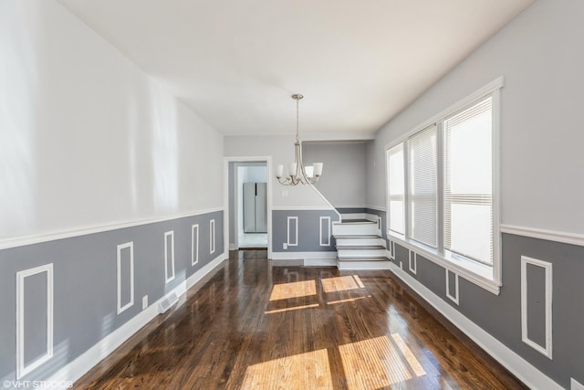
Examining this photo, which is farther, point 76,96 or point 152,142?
point 152,142

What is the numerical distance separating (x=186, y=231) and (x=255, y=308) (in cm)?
146

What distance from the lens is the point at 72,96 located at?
2023 millimetres

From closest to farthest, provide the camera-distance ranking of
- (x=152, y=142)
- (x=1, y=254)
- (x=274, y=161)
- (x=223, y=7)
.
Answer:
(x=1, y=254), (x=223, y=7), (x=152, y=142), (x=274, y=161)

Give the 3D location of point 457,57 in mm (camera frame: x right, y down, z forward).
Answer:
(1500, -1240, 2654)

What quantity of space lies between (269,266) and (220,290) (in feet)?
4.97

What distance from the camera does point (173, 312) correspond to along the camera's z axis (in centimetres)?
319

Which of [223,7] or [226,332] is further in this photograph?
[226,332]

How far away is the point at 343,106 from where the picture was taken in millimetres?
4105

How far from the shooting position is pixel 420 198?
3.83 metres

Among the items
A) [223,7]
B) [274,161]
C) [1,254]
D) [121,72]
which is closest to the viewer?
[1,254]

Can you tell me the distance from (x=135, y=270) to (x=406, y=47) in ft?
10.2

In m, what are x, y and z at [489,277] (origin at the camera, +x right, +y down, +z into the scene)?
(1.61, 0.67, 2.39)

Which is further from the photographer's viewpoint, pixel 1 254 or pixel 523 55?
pixel 523 55

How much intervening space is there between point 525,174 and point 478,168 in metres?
0.57

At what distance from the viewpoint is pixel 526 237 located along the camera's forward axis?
6.53ft

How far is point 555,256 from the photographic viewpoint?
69.4 inches

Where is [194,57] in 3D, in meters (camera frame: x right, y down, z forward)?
(-0.88, -1.23, 2.64)

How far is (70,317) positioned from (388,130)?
4.85m

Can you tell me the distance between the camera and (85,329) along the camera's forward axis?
6.91ft

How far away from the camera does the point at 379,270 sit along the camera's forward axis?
5.00m

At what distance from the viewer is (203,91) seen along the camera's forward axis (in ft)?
11.5

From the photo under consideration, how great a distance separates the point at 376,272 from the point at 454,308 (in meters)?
2.02
